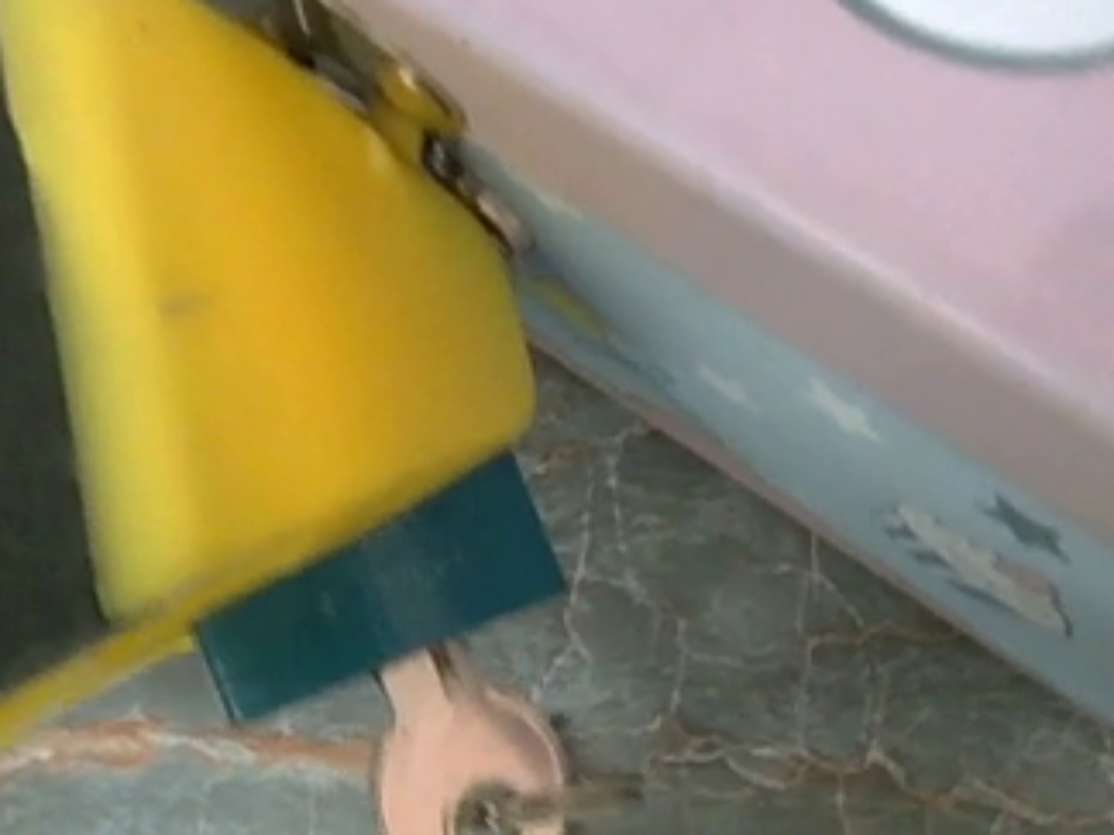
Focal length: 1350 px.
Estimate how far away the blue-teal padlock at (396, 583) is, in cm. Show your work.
Actual size ≈ 2.4 cm
Opposite edges: (210, 667), (540, 520)
Size in the image = sqrt((540 - 210)^2 + (667 - 520)^2) = 361 px
Depth = focal length * actual size / size in the image = 1350 * 2.4 / 361 = 9.0 cm
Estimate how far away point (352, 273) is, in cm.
7.6
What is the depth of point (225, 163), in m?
0.069
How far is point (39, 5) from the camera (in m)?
0.064
